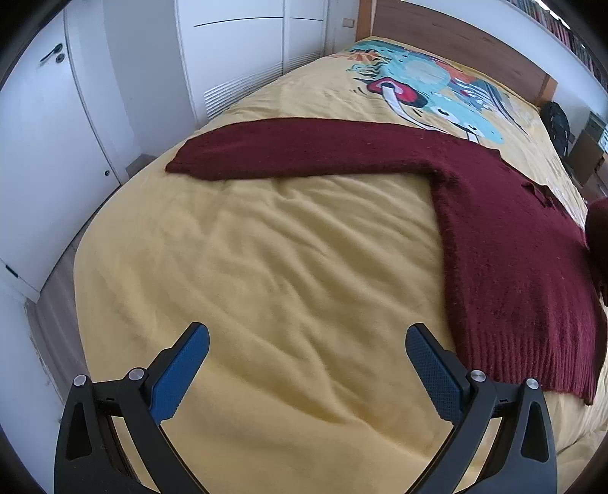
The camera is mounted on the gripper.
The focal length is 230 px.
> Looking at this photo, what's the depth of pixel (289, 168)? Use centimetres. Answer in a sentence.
Measured from the camera, pixel (289, 168) is 28.4 cm away.
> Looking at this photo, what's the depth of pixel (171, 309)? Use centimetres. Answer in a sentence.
Measured from the camera, pixel (171, 309) is 19.4 cm away.
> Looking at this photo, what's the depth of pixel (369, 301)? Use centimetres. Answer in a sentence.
Measured from the camera, pixel (369, 301) is 20.1 cm away.
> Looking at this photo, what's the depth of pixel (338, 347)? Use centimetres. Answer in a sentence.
Measured from the camera, pixel (338, 347) is 18.3 cm away.
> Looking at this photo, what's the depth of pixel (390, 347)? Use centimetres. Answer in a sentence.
Measured from the camera, pixel (390, 347) is 18.0 cm away.
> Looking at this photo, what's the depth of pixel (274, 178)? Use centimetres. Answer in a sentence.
Measured from the camera, pixel (274, 178) is 28.8 cm away.
